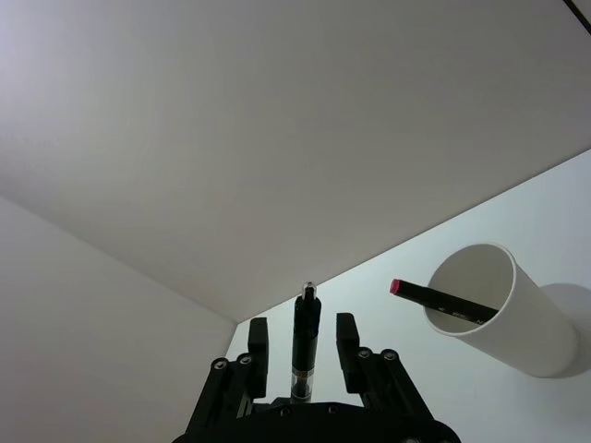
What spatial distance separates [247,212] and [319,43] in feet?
1.097

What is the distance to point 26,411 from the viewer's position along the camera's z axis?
72.0 cm

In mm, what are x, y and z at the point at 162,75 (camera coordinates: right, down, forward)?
(-178, -198, 489)

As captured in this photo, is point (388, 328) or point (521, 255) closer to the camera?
point (521, 255)

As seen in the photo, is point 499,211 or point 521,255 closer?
point 521,255

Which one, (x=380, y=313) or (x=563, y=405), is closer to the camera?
(x=563, y=405)

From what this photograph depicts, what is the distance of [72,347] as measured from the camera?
79.5 centimetres

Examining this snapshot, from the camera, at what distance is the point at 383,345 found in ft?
1.673

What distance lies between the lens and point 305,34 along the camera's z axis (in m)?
0.400

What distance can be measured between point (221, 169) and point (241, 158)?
0.050 meters

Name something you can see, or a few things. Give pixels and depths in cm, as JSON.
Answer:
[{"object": "red-capped pen", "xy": [443, 302], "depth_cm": 31.9}]

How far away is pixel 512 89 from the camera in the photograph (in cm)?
38.5

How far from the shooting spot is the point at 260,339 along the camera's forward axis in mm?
162

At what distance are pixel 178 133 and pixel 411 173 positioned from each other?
1.154ft

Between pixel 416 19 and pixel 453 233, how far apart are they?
0.293 metres

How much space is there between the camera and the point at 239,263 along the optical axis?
0.797 meters

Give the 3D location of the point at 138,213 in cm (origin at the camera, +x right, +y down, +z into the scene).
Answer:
(-32.3, -1.7, 75.4)

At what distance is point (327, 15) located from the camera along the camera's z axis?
1.243ft
